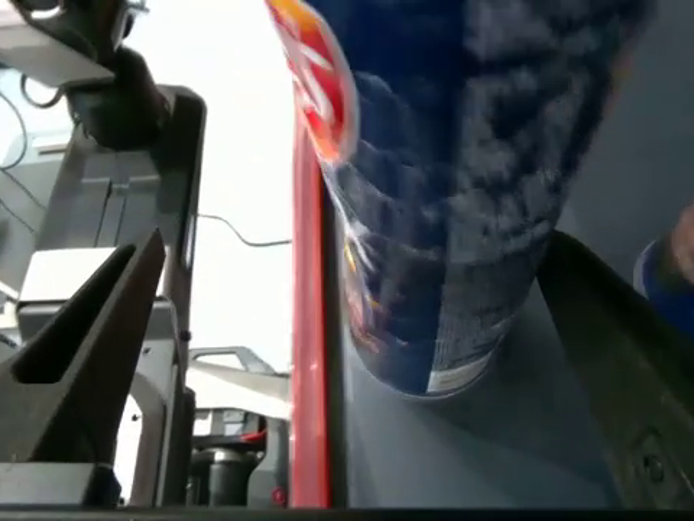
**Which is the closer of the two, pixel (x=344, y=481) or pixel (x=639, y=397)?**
pixel (x=639, y=397)

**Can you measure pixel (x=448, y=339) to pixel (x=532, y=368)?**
8.1 centimeters

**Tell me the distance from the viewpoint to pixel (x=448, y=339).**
13.5 centimeters

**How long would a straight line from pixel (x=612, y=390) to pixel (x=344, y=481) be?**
12.1 centimeters

